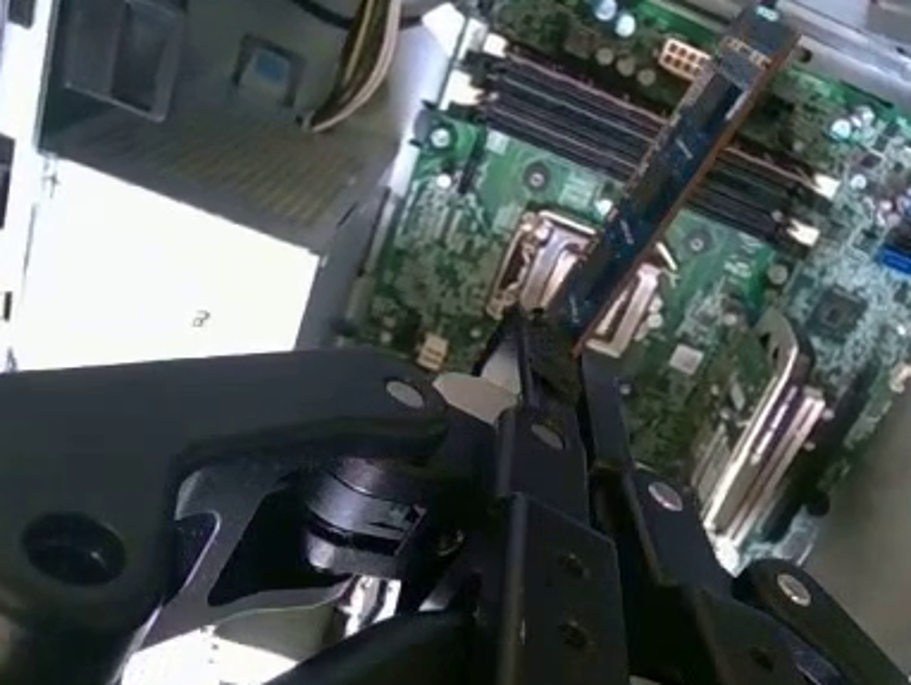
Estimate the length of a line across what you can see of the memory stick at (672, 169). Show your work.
Physical span ≈ 6.3 cm
Endpoints: (563, 330), (776, 16)
Span in the image = sqrt((776 - 563)^2 + (330 - 16)^2) = 379 px
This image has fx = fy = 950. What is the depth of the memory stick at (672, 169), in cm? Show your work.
Distance = focal length * physical span / span in the image = 950 * 6.3 / 379 = 15.8 cm
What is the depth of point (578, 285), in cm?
17.1
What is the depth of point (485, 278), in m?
0.422
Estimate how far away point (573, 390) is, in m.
0.148
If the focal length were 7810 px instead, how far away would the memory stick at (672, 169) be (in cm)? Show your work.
Distance = focal length * physical span / span in the image = 7810 * 6.3 / 379 = 129.8 cm
